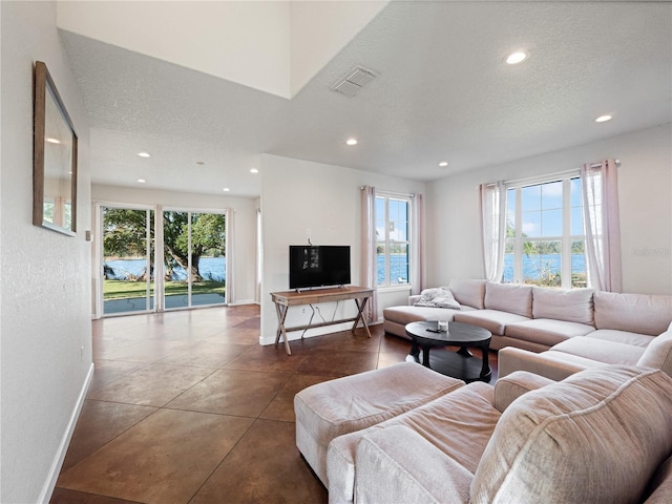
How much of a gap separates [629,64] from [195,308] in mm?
7415

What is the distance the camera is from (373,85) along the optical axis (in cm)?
240

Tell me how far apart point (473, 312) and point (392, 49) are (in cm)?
335

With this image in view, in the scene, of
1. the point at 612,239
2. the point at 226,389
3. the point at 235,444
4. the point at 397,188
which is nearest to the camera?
the point at 235,444

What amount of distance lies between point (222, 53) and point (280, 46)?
541 millimetres

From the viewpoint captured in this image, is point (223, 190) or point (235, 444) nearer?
point (235, 444)

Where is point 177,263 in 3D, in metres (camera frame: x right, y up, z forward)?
(-3.57, -0.25, 6.58)

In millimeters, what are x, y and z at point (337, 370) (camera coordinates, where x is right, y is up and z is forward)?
(17, -1293, 3186)

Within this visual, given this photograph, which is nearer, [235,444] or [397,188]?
[235,444]

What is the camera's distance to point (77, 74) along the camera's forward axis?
224cm

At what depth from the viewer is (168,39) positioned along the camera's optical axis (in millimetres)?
2094

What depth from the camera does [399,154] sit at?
421 centimetres

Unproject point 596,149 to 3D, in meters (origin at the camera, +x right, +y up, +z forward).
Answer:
(3.29, 1.29, 3.67)

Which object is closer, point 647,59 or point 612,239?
point 647,59

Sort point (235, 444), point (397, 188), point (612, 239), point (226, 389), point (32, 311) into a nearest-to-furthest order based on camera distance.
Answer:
point (32, 311), point (235, 444), point (226, 389), point (612, 239), point (397, 188)

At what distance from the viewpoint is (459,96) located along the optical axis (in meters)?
2.59

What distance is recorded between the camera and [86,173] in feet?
9.33

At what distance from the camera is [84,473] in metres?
1.72

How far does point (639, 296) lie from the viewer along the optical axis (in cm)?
309

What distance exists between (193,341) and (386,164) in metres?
3.98

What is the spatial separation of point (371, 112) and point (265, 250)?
7.33 ft

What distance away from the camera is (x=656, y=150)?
3.24 meters

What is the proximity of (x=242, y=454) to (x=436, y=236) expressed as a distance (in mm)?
4819
